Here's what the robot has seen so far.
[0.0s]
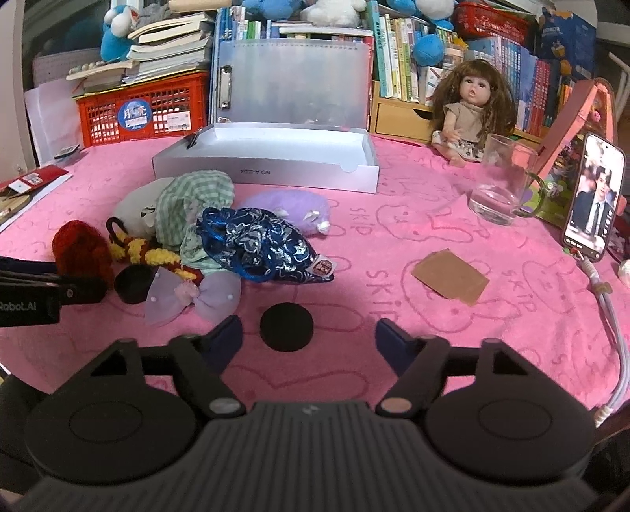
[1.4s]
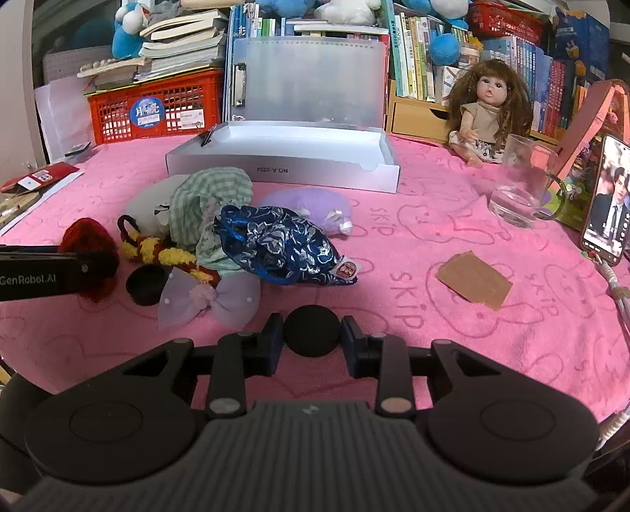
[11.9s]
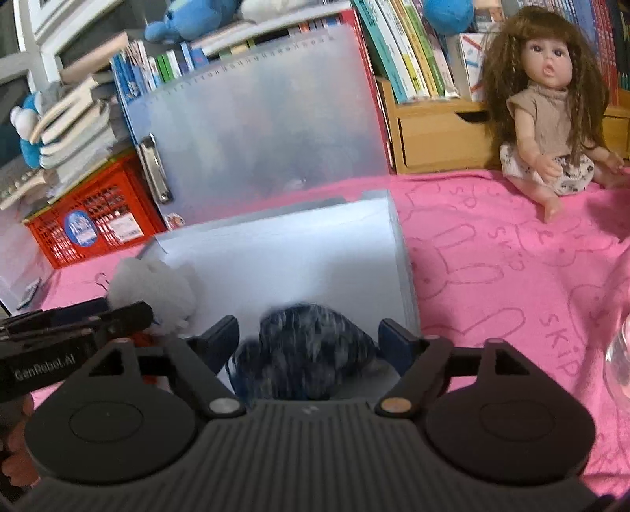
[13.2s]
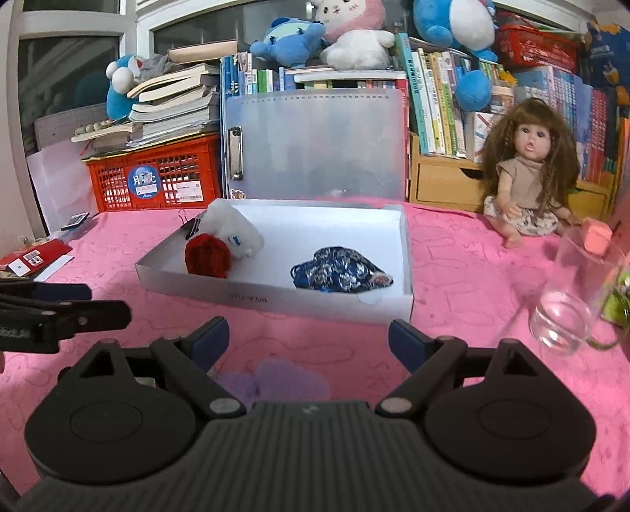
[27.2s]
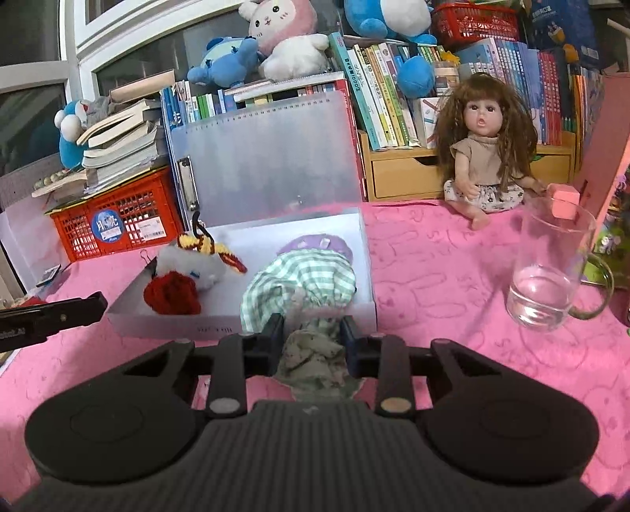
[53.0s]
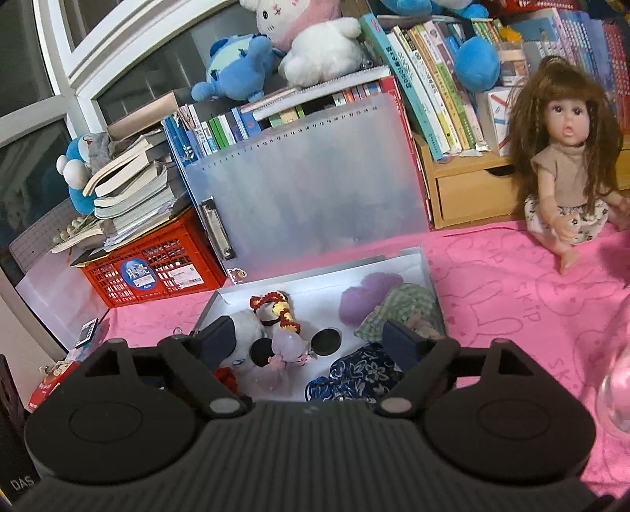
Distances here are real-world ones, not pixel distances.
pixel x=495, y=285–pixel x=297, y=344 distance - 23.0 centimetres
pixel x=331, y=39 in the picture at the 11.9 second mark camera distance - 28.2 centimetres
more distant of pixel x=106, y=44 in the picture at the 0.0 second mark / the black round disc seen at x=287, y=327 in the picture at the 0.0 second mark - pixel x=106, y=44 in the picture at the 0.0 second mark
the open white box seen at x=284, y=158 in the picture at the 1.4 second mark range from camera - 32.7 centimetres
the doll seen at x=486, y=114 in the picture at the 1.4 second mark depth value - 47.0 centimetres
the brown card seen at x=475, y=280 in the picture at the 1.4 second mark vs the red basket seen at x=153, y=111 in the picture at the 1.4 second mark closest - the brown card
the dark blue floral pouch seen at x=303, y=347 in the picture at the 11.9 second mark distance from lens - 15.4 centimetres
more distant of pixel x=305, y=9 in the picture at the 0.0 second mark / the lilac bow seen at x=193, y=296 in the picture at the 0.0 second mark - pixel x=305, y=9 in the picture at the 0.0 second mark
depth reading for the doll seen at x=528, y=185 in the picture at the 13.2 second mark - 37.7 centimetres
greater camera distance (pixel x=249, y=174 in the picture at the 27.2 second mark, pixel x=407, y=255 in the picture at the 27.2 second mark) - pixel x=249, y=174 in the picture at the 27.2 second mark
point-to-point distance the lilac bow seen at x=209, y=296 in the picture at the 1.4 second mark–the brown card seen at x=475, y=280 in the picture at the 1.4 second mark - 20.0 centimetres
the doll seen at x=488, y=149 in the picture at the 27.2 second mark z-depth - 39.4 centimetres
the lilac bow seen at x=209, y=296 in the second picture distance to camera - 17.0 centimetres
